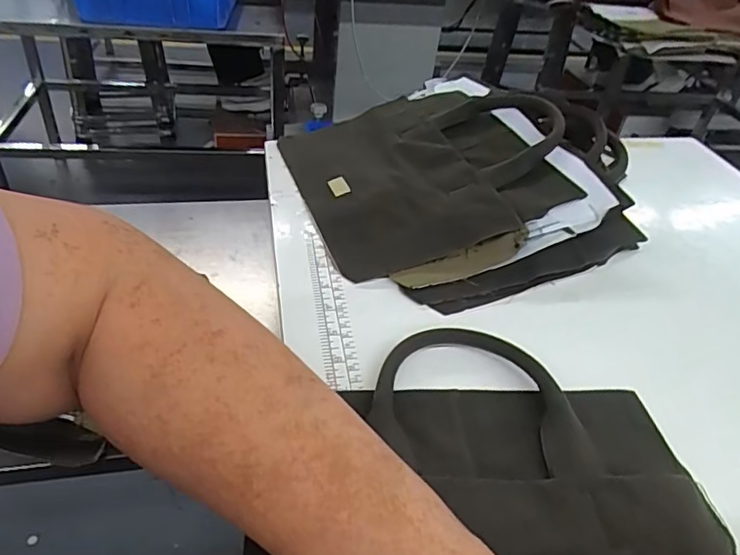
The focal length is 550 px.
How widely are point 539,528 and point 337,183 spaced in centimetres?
33.6

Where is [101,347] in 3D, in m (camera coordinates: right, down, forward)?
(-0.114, 0.029, 0.229)

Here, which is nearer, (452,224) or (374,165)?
(452,224)

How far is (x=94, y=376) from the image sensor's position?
23.2 cm

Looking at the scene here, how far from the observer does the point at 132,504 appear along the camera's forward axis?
1014 millimetres

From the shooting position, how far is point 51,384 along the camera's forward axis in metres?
0.24

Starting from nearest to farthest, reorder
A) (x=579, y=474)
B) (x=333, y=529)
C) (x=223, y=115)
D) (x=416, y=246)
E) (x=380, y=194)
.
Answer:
(x=333, y=529), (x=579, y=474), (x=416, y=246), (x=380, y=194), (x=223, y=115)

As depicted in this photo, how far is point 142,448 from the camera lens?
0.24 meters

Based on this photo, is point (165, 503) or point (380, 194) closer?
point (380, 194)

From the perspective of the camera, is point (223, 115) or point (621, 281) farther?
point (223, 115)

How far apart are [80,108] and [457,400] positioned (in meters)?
2.04

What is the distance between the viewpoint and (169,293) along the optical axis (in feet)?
0.81

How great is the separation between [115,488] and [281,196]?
79.7 cm

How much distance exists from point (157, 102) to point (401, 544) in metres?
2.05

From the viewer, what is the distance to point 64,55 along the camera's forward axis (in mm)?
1887

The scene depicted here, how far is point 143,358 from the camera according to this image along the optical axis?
0.748 ft

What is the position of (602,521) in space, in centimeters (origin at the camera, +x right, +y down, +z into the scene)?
(12.0, 12.6, 28.9)

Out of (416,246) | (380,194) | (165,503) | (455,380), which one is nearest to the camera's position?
(455,380)

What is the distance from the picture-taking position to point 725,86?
7.819ft

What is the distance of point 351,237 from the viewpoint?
1.514 ft

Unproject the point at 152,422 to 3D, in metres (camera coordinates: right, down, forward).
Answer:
(-0.091, 0.061, 0.229)

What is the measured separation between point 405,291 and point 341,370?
0.09m

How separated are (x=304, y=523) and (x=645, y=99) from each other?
2823mm
